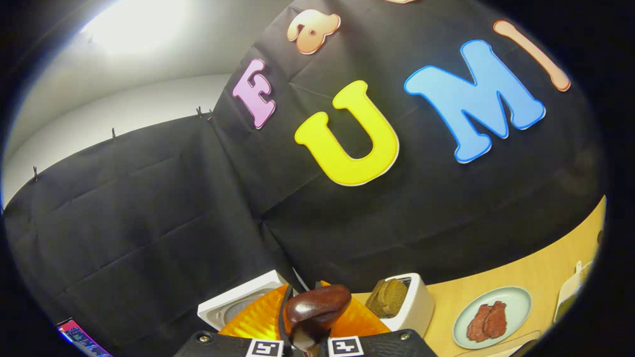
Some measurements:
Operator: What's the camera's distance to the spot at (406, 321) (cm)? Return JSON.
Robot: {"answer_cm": 28.3}
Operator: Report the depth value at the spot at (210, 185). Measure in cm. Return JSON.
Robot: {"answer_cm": 90.1}
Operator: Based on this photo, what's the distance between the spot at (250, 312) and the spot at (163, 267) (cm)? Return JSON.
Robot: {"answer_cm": 100.7}
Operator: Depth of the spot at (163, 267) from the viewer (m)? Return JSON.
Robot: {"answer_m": 0.684}
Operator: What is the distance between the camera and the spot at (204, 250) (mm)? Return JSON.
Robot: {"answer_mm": 788}
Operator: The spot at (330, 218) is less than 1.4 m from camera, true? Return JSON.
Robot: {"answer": true}
